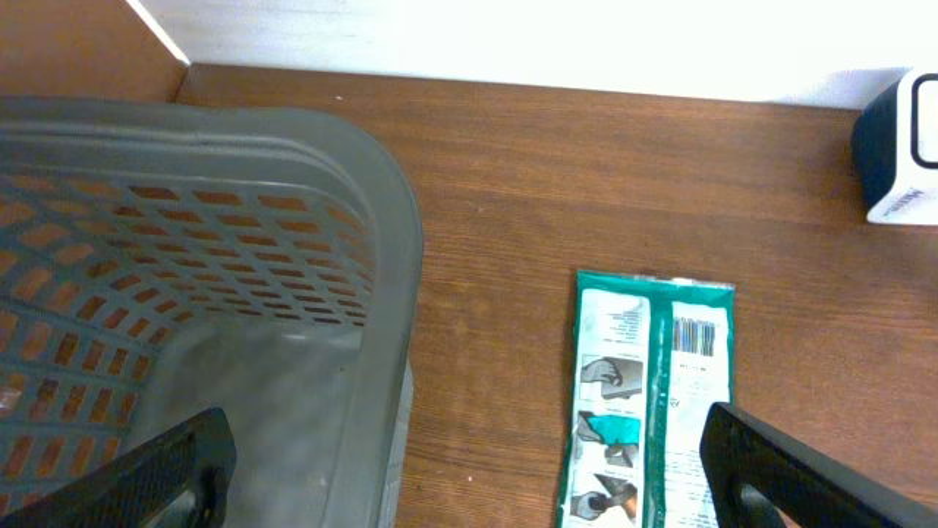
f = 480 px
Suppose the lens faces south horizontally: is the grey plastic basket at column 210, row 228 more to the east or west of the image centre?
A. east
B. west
A

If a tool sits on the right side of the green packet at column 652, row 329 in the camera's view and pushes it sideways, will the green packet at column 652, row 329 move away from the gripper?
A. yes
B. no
B

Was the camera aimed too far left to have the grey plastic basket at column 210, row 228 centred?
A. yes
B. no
B

